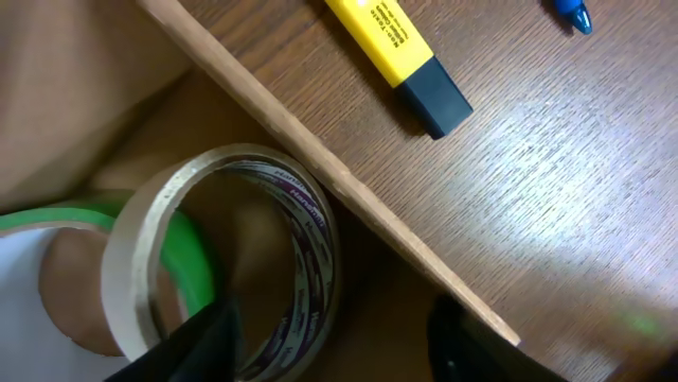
Relative to the jaws and in their own frame, the green tape roll located at (64,216) is 0.098m left, 0.011m up and 0.034m forward.
Pointing the fingers straight at the yellow highlighter located at (397,53) calls for a shift of 0.027m right and 0.060m up.
The axial distance from the jaws to the yellow highlighter located at (397,53) is 0.101m.
